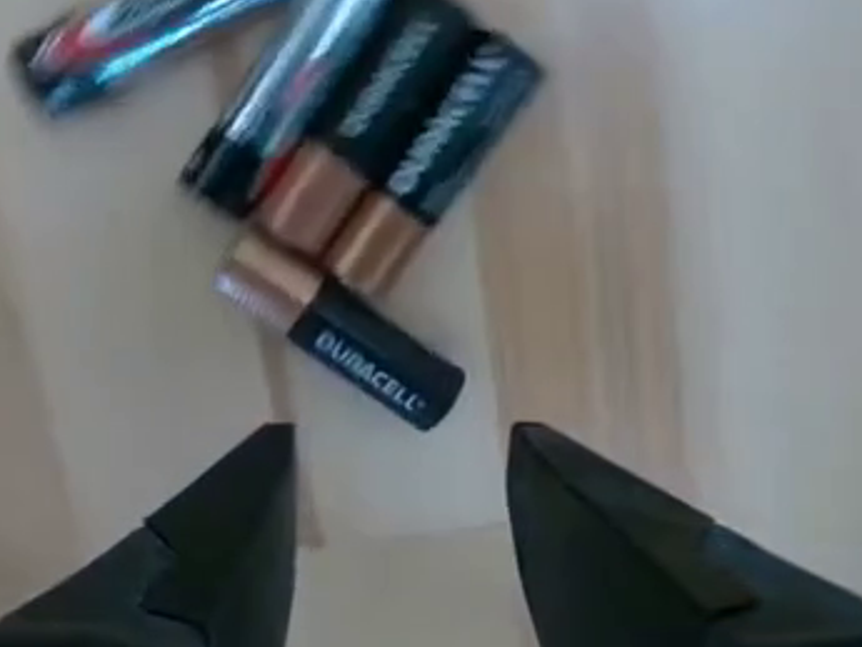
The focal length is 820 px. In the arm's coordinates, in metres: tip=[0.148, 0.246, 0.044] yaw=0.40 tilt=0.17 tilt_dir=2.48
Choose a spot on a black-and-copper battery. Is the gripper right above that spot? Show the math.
Black-and-copper battery: pixel (371, 370)
Where the gripper would land: (396, 384)
Error right in the picture ≈ -0.005 m
Error up in the picture ≈ 0.002 m
Picture right, in the arm's axes = (cos(yaw), sin(yaw)) = (cos(0.40), sin(0.40)) = (0.921, 0.389)
Picture up, in the arm's axes = (-sin(yaw), cos(yaw)) = (-0.389, 0.921)
Move = error right × picture right + error up × picture up = -0.005 × (0.921, 0.389) + 0.002 × (-0.389, 0.921) = (-0.005, 0.000) m
Goal = tip + move = (0.148, 0.246) + (-0.005, 0.000) = (0.143, 0.246) m
Length of the move = √((-0.005)² + 0.000²) = 0.005 m
Lined up (within 0.02 m)? 0.005 < 0.02, so yes
